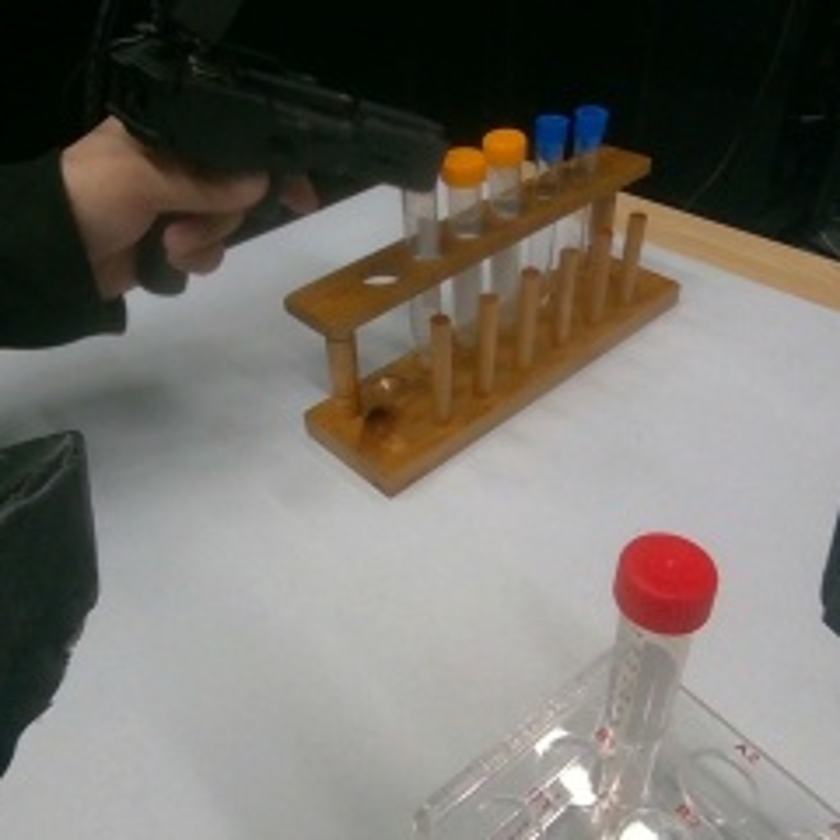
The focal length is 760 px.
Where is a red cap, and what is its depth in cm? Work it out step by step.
Position in the image: (666, 568)
Edges: (653, 631), (677, 536)
Span in the image = √((677 − 653)² + (631 − 536)²) = 98 px
True span ≈ 2.2 cm
Depth = focal length × true span / span in the image = 760 × 2.2 / 98 = 17.1 cm
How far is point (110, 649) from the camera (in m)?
0.308
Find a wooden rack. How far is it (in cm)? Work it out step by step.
Position in the image: (400, 414)
Edges: (445, 226), (528, 400)
Span in the image = √((528 − 445)² + (400 − 226)²) = 193 px
True span ≈ 9.8 cm
Depth = focal length × true span / span in the image = 760 × 9.8 / 193 = 38.6 cm
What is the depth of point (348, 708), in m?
0.280
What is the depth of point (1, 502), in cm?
7.0
